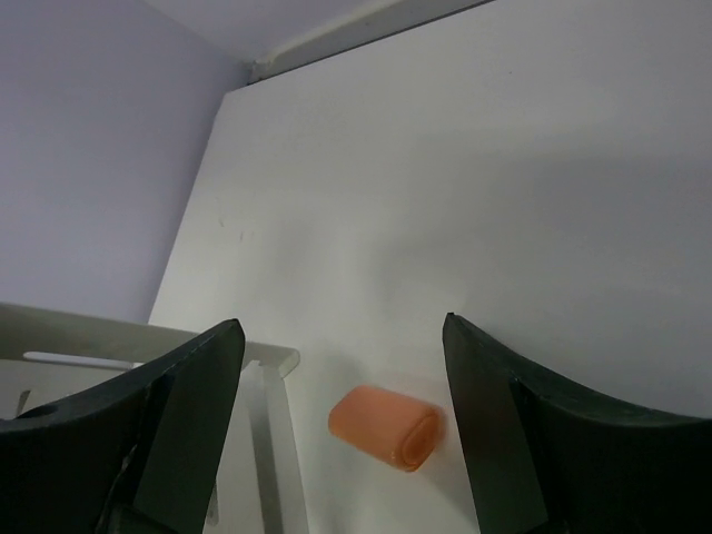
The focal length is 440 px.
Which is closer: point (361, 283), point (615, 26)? point (615, 26)
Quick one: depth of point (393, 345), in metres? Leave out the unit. 0.174
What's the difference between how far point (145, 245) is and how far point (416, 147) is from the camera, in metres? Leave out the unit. 0.292
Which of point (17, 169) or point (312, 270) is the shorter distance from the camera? point (312, 270)
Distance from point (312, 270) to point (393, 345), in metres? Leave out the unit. 0.079
